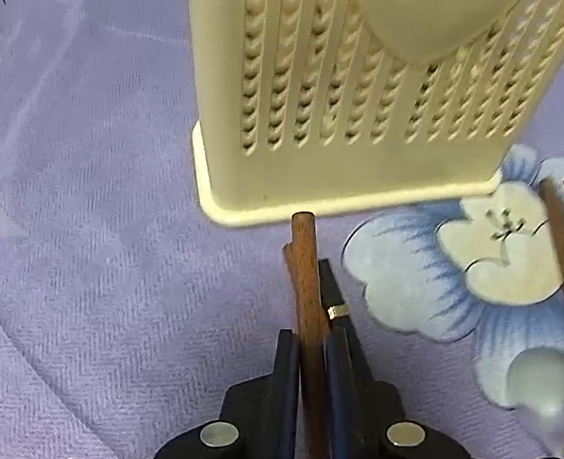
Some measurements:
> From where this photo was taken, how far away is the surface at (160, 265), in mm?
169 millimeters
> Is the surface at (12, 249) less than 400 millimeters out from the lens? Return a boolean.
true
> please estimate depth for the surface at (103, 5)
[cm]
27 centimeters
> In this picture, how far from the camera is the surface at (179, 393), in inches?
6 inches
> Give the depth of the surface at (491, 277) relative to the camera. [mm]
174 millimeters
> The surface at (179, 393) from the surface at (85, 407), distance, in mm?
31 millimeters
